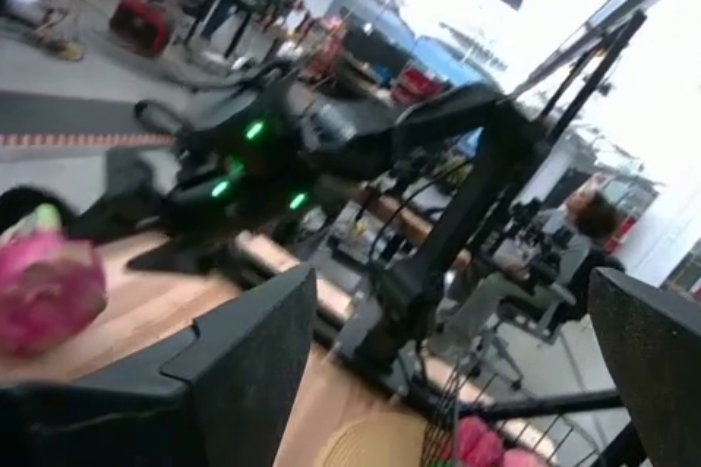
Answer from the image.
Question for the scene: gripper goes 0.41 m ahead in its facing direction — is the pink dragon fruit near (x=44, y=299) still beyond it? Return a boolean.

false

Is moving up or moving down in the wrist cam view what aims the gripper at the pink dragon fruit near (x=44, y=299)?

down

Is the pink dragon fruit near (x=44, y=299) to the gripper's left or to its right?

left

